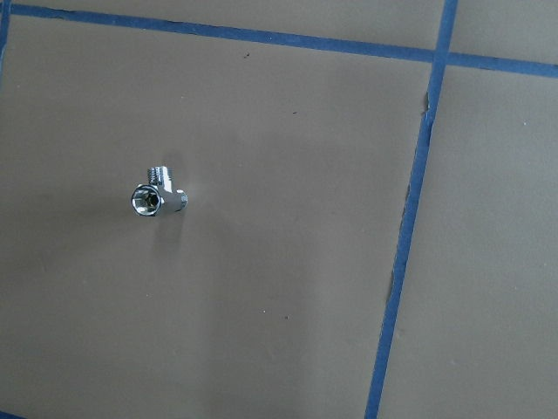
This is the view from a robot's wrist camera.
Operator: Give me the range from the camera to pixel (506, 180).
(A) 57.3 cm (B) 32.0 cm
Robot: B
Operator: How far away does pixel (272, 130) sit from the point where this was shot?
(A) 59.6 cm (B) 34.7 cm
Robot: B
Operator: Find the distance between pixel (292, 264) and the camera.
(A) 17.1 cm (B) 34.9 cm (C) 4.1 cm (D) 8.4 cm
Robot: B
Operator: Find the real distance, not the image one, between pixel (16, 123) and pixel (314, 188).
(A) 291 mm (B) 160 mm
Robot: A
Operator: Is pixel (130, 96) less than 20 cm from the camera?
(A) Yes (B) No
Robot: B
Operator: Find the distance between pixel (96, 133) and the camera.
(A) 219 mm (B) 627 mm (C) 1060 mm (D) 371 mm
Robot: D
